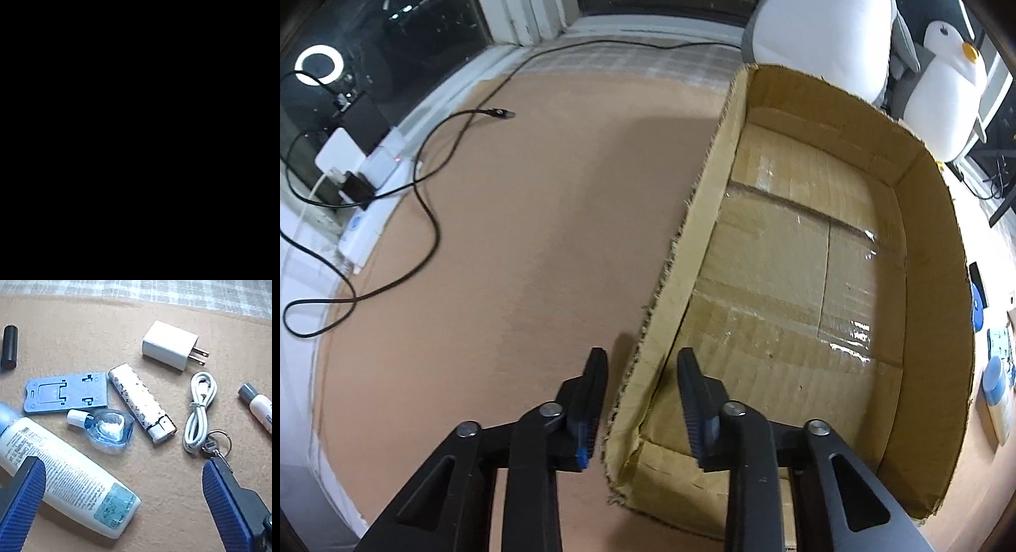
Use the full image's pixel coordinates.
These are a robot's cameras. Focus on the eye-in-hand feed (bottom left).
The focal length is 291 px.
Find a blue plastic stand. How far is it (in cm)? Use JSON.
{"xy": [66, 393], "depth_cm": 26.1}
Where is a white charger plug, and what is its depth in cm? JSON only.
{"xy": [171, 346], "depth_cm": 27.1}
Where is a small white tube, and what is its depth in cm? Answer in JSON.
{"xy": [268, 414], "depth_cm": 23.4}
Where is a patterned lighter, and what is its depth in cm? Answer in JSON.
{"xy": [143, 402], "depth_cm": 25.0}
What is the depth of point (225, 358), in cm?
29.3
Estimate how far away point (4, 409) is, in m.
0.227
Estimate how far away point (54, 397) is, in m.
0.260
